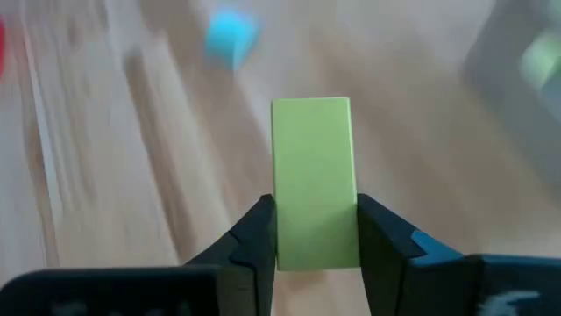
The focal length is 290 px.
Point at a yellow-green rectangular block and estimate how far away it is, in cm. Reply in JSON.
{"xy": [312, 134], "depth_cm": 10.7}
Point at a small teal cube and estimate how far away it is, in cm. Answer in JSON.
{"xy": [232, 31], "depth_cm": 21.4}
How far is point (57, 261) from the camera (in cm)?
20.8
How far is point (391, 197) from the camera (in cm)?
17.7
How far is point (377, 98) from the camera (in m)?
0.196
